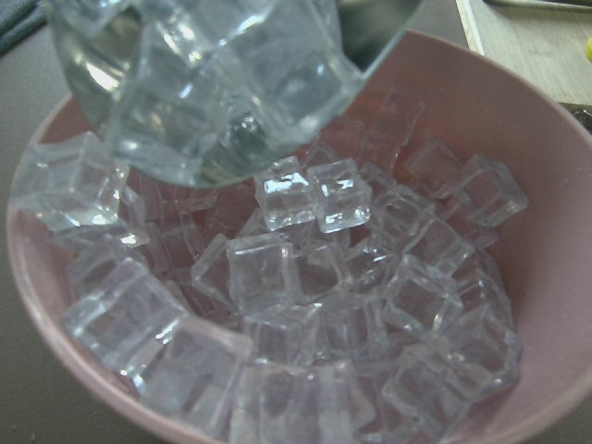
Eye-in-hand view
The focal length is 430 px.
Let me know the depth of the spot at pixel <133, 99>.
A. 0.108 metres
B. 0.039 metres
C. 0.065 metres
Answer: A
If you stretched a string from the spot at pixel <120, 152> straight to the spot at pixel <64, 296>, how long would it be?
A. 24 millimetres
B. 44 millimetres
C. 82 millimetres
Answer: B
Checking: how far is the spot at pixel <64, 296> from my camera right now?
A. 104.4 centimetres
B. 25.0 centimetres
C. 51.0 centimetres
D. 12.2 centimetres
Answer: D
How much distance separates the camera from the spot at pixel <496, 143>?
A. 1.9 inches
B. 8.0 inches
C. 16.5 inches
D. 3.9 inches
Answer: B
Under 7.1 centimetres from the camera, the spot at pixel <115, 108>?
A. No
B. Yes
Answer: A
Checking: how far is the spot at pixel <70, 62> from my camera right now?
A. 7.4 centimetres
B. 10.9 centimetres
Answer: B
